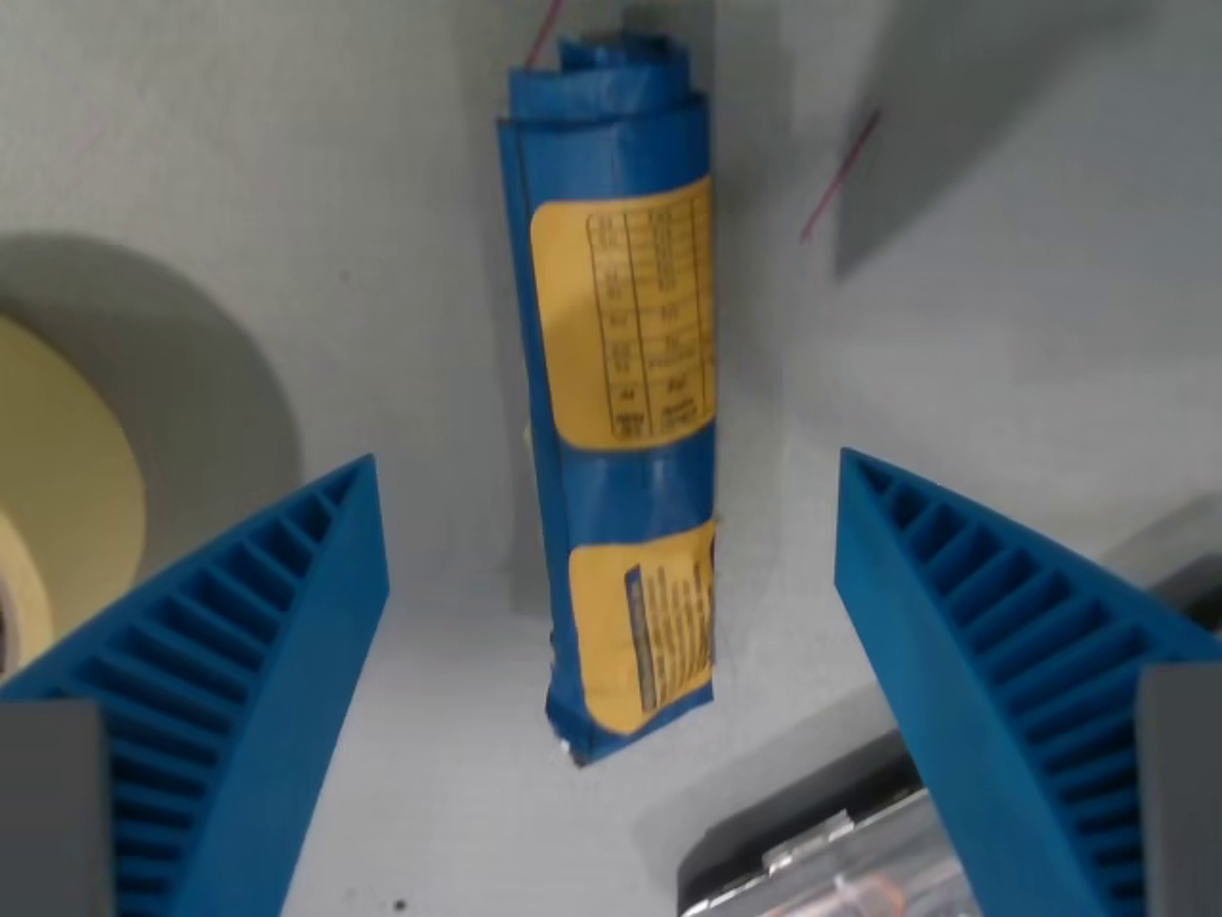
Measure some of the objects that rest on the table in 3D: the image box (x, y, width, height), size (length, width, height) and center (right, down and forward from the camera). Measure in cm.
1. rolled blue wrapper: [498, 34, 218, 730]; [14.8, 3.8, 3.2]; [0.1, -0.7, 23.9] cm

